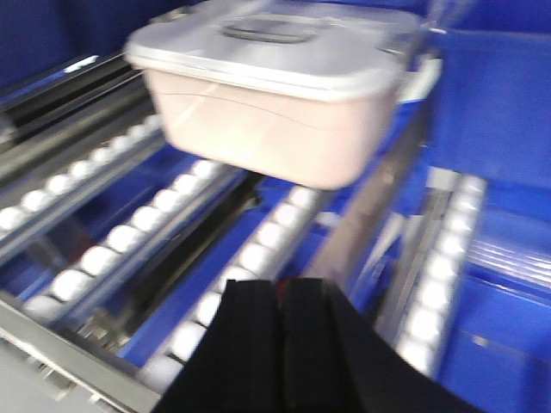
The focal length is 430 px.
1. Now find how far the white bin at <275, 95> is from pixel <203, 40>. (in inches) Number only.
5.0
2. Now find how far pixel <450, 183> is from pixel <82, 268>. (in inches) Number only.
16.2
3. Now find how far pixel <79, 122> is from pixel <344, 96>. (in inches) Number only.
16.8
